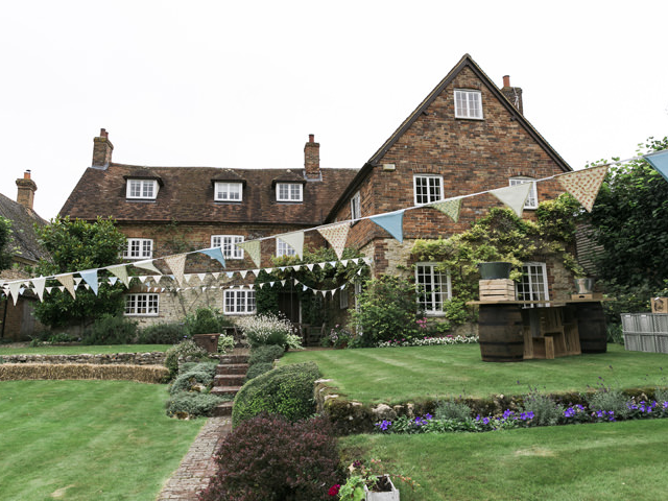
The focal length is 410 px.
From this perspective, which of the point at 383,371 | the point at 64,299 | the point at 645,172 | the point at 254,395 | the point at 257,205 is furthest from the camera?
the point at 257,205

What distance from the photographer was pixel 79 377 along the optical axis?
1149cm

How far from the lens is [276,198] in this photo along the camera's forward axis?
69.5 ft

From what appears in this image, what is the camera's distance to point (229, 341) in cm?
1405

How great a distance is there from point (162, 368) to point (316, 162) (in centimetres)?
1448

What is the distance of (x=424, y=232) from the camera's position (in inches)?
501

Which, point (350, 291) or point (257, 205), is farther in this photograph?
point (257, 205)

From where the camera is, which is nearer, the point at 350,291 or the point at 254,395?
the point at 254,395

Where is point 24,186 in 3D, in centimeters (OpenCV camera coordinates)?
(-2014, -418, 2644)

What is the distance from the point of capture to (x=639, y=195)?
1246 centimetres

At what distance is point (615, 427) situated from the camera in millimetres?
3908

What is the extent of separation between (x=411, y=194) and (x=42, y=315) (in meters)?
15.9

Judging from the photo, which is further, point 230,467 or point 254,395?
point 254,395

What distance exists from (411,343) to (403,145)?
6224 mm

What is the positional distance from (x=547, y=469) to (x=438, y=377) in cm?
255

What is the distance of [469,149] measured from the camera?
1358cm

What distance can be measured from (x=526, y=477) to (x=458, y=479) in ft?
1.56

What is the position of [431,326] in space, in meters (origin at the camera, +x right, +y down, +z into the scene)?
(2.91, 2.25, 12.28)

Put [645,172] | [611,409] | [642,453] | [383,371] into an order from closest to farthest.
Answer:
[642,453] → [611,409] → [383,371] → [645,172]

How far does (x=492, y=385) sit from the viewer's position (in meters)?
4.88

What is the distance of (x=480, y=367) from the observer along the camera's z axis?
6.25 m

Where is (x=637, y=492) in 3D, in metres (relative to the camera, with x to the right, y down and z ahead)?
(1.95, 1.56, 2.67)

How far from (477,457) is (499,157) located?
481 inches
